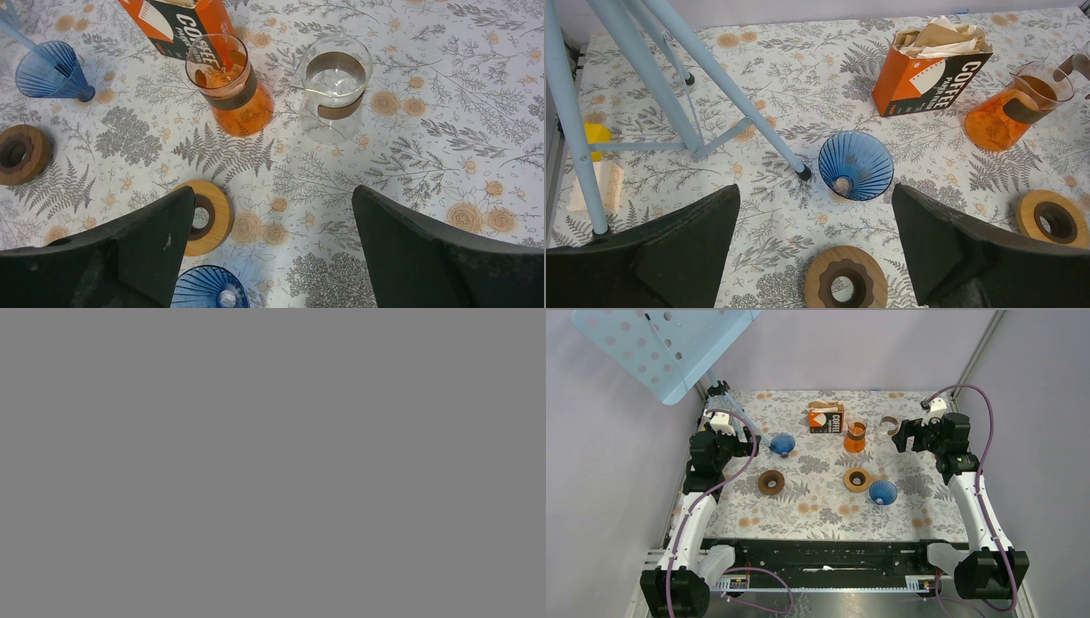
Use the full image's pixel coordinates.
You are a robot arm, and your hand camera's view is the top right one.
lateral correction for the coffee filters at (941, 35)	Right.
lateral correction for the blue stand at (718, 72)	Left.
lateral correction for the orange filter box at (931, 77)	Right.
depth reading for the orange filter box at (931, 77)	40.5 cm.
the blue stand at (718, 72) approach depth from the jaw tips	11.8 cm.
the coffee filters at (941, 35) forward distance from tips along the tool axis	28.2 cm.
